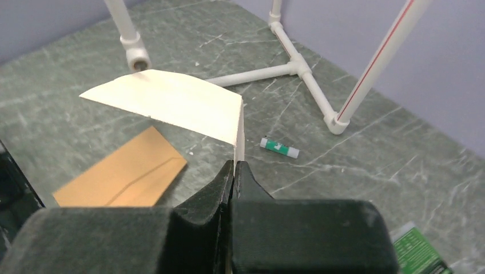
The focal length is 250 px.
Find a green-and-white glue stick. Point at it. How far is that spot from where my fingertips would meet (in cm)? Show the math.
Where the fingertips would meet: pixel (237, 167), depth ≈ 14.9 cm
Green-and-white glue stick: pixel (270, 145), depth ≈ 51.6 cm
Ahead = object depth − fingertip depth = 51.6 − 14.9 = 36.7 cm
Right of the fingertips ≈ 5.4 cm
Down from the fingertips ≈ 0.1 cm
Straight-line distance = √(ahead² + right² + down²) = √(36.7² + 5.4² + 0.1²) = 37.1 cm
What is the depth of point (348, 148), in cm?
54.4
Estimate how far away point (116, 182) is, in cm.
47.3
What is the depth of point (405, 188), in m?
0.504
